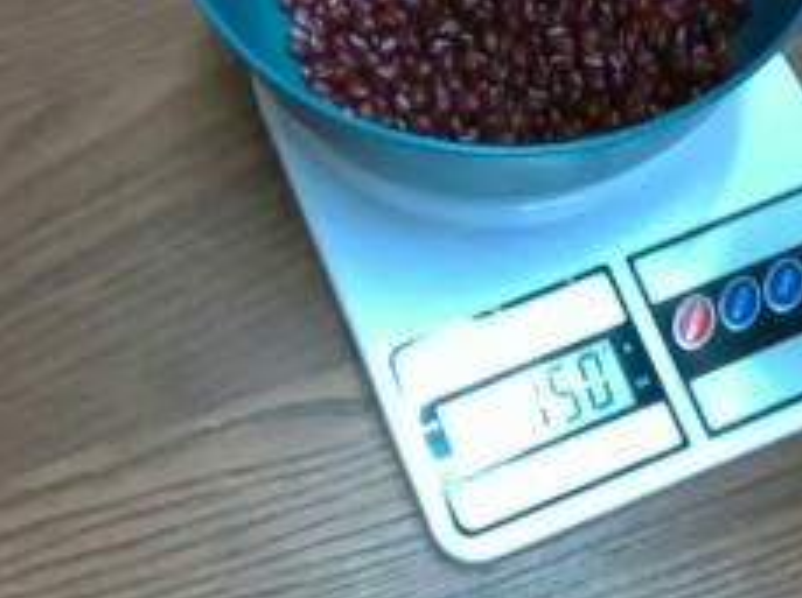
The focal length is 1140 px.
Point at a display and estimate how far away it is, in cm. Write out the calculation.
Position in the image: (569, 393)
Endpoints: (449, 442), (620, 370)
Span in the image = sqrt((620 - 449)^2 + (442 - 370)^2) = 186 px
True span ≈ 5.1 cm
Distance = focal length * true span / span in the image = 1140 * 5.1 / 186 = 31.3 cm
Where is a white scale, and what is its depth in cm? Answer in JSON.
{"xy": [621, 326], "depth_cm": 32.0}
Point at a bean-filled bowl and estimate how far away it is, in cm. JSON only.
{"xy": [499, 64], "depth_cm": 30.4}
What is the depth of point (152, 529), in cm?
32.3
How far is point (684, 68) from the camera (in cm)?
29.8
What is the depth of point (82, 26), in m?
0.384
